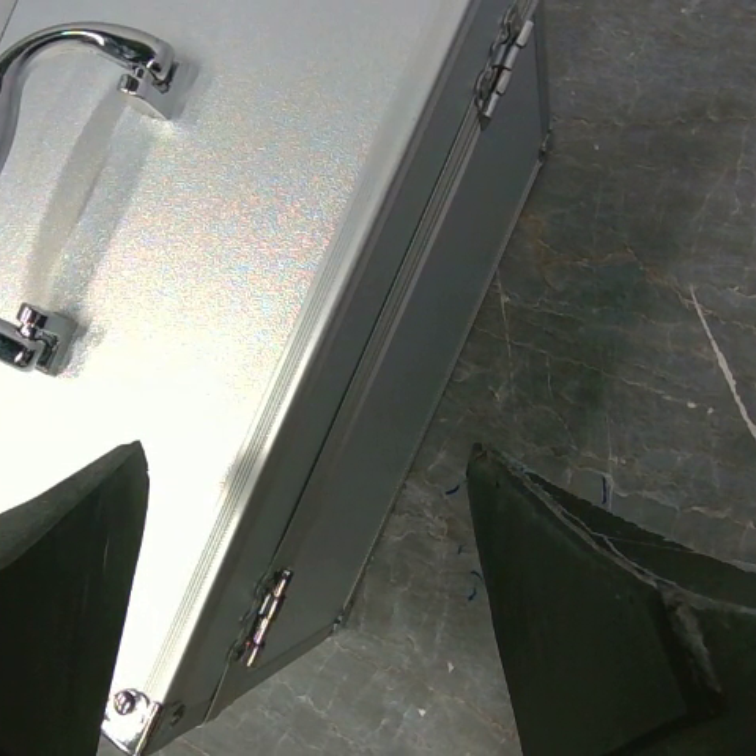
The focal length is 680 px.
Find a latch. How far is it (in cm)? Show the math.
Pixel: (273, 599)
Edge pixels: (245, 665), (286, 570)
Apparent size = sqrt((286 - 245)^2 + (665 - 570)^2) = 103 px
Real size ≈ 3.2 cm
Depth = focal length * real size / apparent size = 680 * 3.2 / 103 = 21.1 cm
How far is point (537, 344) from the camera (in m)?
0.30
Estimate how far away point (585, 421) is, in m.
0.29
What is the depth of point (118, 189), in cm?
19.0
